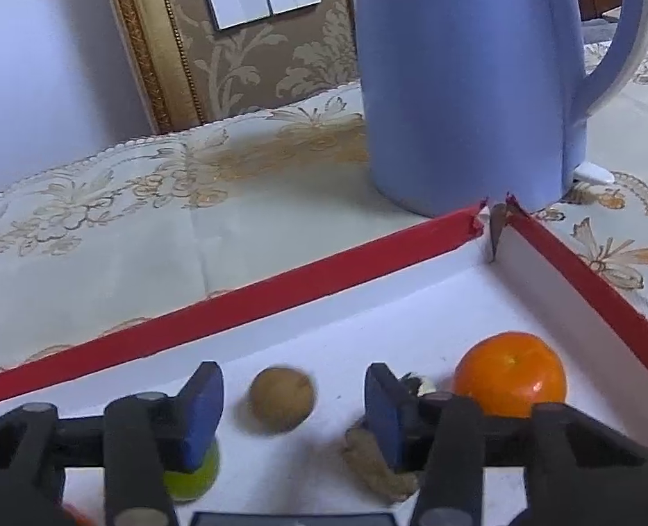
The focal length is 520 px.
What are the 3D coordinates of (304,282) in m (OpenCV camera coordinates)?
(-0.009, 0.009, 0.237)

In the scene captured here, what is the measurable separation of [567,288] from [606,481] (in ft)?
0.534

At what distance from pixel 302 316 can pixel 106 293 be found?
5.68 inches

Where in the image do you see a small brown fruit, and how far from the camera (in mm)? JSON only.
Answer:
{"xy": [282, 400], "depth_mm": 195}

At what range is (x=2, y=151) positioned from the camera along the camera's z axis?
2.346 ft

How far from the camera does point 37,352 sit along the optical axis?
0.272 meters

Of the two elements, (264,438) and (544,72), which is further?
(544,72)

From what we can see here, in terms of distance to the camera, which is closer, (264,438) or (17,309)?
(264,438)

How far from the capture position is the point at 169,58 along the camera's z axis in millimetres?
681

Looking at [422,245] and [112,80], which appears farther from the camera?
[112,80]

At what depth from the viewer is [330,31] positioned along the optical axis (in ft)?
2.560

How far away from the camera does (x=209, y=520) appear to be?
0.202 ft

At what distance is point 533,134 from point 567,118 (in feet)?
0.089

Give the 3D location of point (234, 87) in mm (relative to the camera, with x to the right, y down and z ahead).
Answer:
(-136, -271, 759)

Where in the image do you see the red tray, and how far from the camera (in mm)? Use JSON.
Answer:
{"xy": [240, 305], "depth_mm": 233}

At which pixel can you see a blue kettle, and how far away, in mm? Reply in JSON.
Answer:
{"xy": [476, 17], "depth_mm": 236}

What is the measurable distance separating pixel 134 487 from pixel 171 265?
0.863ft

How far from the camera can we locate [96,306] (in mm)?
301

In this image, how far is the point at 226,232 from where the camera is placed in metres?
0.341

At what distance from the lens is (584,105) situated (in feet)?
0.854
